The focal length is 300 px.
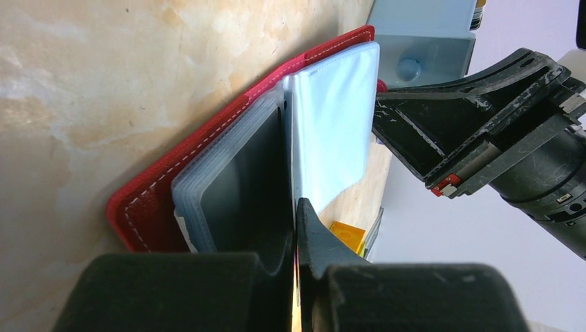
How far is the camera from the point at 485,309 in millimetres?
31

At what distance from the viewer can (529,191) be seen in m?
0.19

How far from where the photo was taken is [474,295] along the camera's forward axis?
0.104 feet

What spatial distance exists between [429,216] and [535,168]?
0.58 m

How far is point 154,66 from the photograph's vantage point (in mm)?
73

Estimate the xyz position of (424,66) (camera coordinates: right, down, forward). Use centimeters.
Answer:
(10.0, -7.9, 23.5)

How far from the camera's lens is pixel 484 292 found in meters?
0.03

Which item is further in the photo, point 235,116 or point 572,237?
point 572,237

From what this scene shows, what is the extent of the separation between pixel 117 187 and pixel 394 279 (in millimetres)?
67

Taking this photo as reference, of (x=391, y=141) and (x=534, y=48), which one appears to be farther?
(x=534, y=48)

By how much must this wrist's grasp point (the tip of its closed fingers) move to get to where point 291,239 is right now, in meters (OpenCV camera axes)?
(-0.002, 0.004, -0.055)

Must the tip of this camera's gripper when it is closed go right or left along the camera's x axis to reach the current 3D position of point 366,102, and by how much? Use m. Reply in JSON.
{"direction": "right", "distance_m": 0.040}

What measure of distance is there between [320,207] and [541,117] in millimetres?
138

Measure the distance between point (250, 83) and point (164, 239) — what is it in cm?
6.2

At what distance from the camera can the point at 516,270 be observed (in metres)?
0.66

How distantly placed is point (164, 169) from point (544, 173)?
0.711 ft

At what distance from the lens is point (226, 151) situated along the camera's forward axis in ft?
0.29

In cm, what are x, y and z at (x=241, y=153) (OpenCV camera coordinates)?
(-1.8, -0.4, 9.5)

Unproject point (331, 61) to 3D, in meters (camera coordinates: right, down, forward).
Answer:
(0.016, -0.050, 0.143)

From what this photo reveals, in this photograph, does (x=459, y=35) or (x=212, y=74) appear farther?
(x=459, y=35)

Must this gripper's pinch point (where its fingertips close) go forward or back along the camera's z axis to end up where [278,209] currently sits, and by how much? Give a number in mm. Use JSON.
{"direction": "back", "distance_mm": 21}

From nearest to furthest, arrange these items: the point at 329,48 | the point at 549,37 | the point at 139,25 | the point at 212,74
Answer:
the point at 139,25 < the point at 212,74 < the point at 329,48 < the point at 549,37

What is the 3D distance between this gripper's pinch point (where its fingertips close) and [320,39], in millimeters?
89

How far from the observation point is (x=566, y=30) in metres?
0.55

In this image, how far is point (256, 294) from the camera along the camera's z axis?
0.03m

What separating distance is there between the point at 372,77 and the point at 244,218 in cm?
11.2

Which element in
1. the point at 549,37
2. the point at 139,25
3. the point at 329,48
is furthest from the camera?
the point at 549,37
